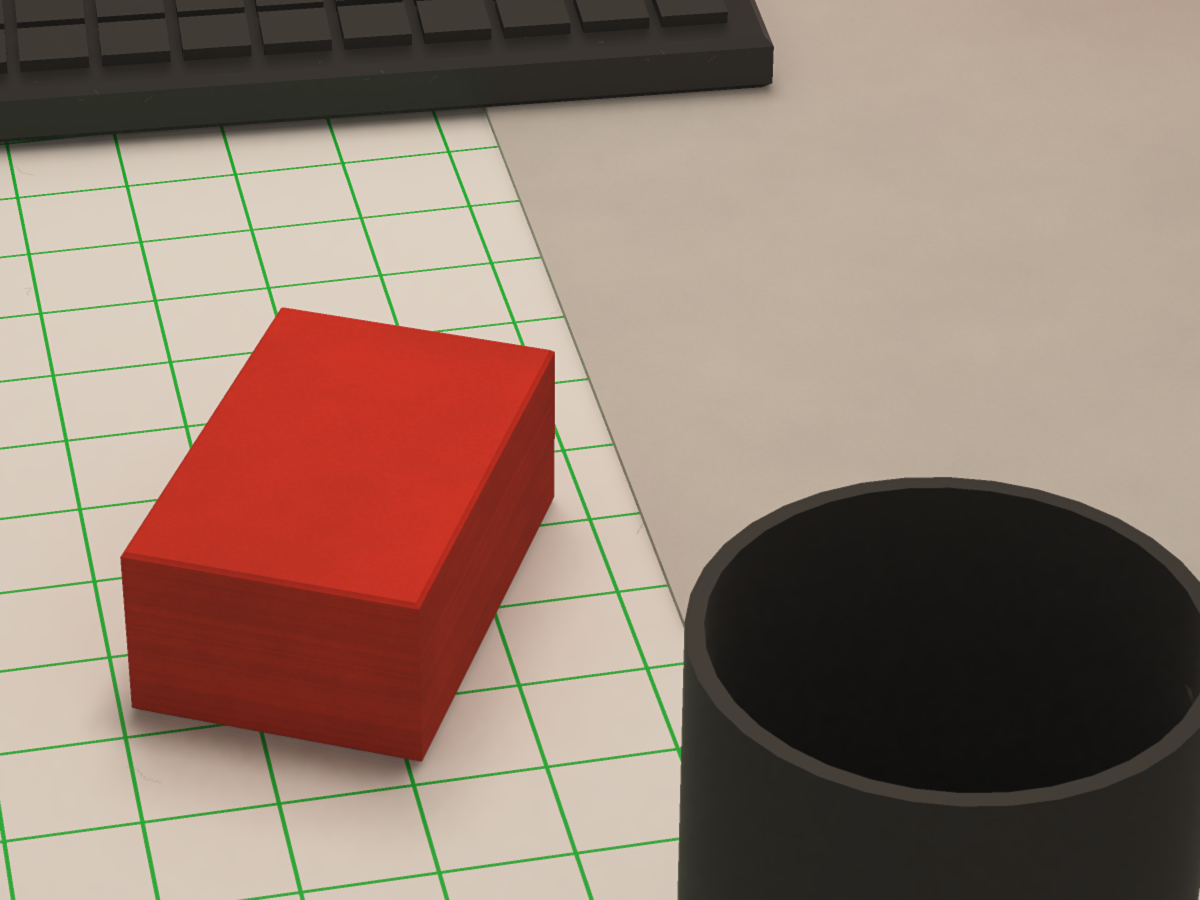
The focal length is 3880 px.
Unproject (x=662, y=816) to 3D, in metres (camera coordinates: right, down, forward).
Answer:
(0.011, 0.067, 0.711)

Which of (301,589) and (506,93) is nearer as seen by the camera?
(301,589)

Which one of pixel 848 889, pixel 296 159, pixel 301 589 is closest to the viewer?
pixel 848 889

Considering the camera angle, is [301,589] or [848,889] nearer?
[848,889]

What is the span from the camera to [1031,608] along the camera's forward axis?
63.7cm

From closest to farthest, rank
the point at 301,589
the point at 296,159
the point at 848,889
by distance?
the point at 848,889 < the point at 301,589 < the point at 296,159

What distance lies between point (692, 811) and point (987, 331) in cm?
26.5

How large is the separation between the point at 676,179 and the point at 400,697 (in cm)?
21.8

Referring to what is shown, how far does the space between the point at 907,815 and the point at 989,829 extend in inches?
0.48

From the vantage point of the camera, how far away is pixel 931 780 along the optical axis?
66.2 cm

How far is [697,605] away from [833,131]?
0.331 m

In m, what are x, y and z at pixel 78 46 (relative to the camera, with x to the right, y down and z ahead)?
(-0.122, -0.095, 0.910)

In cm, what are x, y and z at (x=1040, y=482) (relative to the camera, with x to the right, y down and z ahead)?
(9.0, 0.7, 79.7)

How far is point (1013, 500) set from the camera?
627 mm

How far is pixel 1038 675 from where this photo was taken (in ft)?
2.112

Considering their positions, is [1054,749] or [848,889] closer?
[848,889]

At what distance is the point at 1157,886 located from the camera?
23.12 inches

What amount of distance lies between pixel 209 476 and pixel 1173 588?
20.7cm

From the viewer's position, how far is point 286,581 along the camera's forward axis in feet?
2.322

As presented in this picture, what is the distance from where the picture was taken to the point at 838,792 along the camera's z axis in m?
0.567

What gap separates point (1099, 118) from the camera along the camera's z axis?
921 millimetres

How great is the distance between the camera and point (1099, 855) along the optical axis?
1.881 ft
